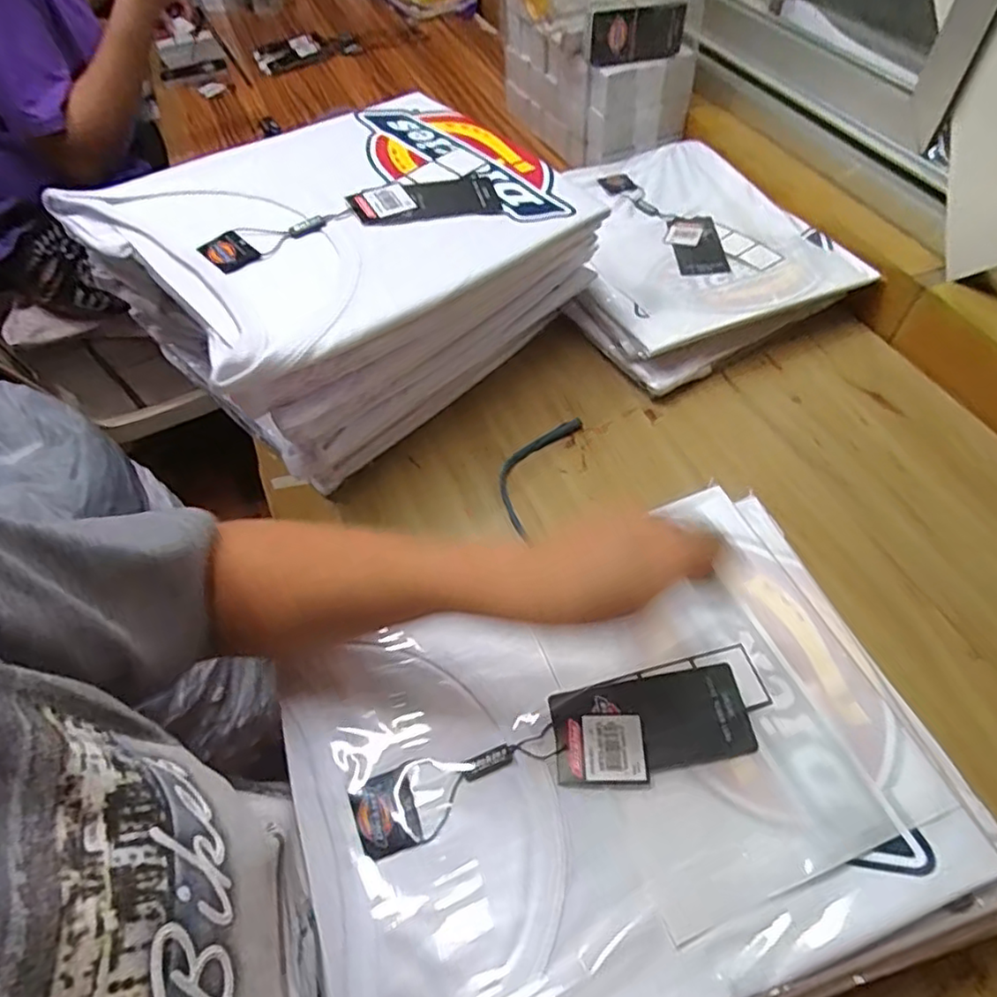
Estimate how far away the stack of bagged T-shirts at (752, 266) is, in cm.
67.8
